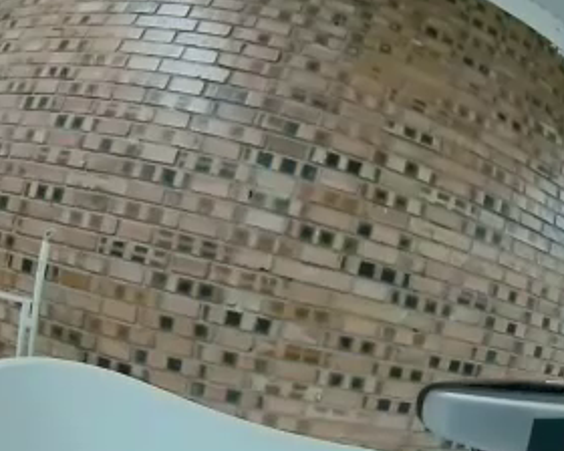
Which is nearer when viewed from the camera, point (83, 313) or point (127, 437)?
point (127, 437)

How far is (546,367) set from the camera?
32.44 inches

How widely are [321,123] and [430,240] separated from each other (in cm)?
50.4

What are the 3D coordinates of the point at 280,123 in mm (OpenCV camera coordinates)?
(-8, -313, 974)

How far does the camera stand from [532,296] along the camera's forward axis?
87.5 cm

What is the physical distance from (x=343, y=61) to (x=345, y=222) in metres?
0.556

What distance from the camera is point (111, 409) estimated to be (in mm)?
725

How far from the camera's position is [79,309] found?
0.888 metres

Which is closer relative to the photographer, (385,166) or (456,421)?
(456,421)

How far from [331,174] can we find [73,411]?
3.228 feet

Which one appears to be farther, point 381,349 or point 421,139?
point 421,139

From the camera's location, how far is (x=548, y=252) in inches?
35.62

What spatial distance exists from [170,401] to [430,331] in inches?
33.35

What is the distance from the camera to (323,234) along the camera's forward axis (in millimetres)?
914

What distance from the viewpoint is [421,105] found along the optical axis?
3.253 ft

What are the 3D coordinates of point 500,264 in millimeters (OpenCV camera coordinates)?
(758, 101, 896)

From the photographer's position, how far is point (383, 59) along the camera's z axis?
102.1 centimetres
